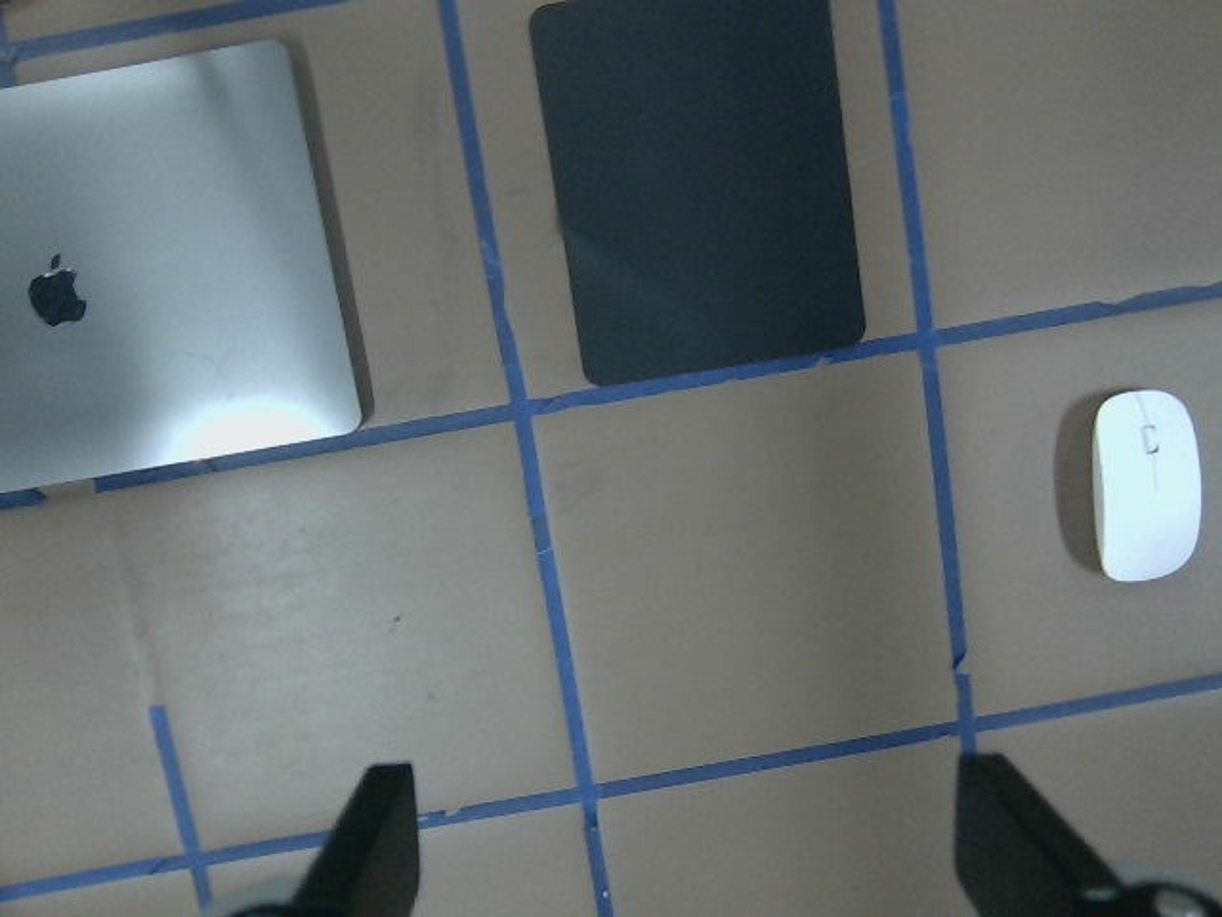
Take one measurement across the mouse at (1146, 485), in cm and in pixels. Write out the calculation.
True size ≈ 11.2 cm
Endpoints: (1146, 390), (1146, 579)
Size in the image = 579 − 390 = 189 px
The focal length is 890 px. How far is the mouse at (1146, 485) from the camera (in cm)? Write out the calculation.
Distance from the camera = focal length × true size / size in the image = 890 × 11.2 / 189 = 52.7 cm
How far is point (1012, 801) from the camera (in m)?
0.127
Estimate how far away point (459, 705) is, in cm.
54.0
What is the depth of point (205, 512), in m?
0.519
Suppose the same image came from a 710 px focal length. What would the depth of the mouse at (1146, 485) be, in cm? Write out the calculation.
Distance from the camera = focal length × true size / size in the image = 710 × 11.2 / 189 = 42.1 cm
